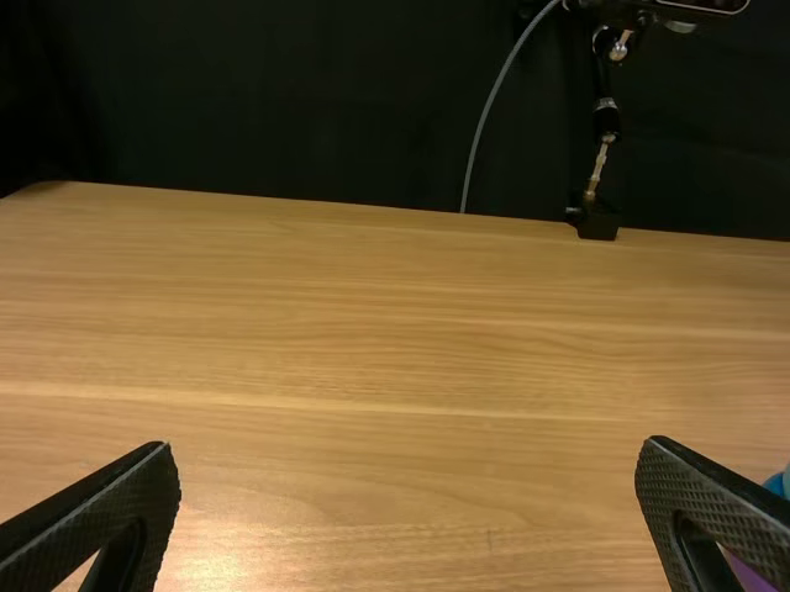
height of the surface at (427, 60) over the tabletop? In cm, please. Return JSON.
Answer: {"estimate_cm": 16.4}
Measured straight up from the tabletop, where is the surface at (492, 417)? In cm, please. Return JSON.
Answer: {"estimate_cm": 0.0}
